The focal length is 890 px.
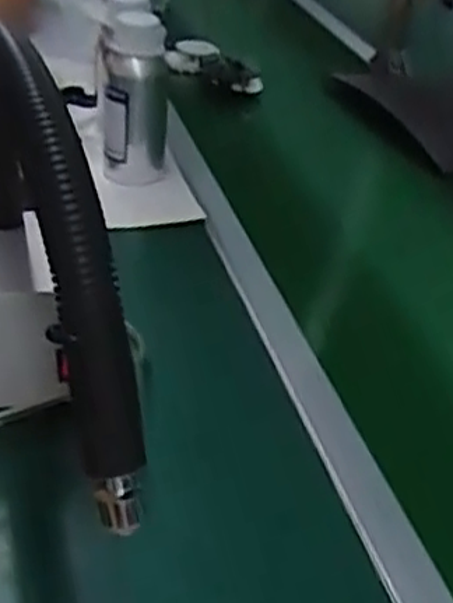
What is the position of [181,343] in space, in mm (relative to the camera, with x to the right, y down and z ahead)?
(-55, 51, 1077)

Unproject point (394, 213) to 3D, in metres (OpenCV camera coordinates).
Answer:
(0.244, -0.127, 1.289)

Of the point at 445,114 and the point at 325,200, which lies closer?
the point at 445,114

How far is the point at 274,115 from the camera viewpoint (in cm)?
145.6

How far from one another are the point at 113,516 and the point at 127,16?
719 millimetres

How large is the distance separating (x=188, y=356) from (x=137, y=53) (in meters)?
0.352

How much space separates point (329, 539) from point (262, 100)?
2.916 feet

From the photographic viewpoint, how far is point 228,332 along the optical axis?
1053 millimetres

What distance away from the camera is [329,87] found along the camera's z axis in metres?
1.370

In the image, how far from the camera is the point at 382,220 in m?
1.305

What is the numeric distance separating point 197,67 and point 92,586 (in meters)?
0.928

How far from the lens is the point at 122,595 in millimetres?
703

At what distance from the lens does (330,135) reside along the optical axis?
146.6cm

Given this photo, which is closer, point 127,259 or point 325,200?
point 127,259

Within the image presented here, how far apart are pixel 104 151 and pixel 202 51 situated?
0.429m

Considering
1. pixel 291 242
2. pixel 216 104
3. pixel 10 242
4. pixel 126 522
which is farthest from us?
pixel 291 242

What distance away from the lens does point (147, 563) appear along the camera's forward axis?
705 mm

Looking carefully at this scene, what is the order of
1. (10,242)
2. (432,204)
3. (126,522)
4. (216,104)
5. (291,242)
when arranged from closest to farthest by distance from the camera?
(126,522)
(10,242)
(432,204)
(216,104)
(291,242)

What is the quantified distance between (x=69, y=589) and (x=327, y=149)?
0.975 meters

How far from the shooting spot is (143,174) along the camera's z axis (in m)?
1.058

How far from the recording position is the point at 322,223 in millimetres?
1606

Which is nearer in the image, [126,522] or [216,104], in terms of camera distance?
[126,522]

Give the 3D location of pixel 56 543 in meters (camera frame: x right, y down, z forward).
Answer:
(-0.133, 0.189, 0.687)
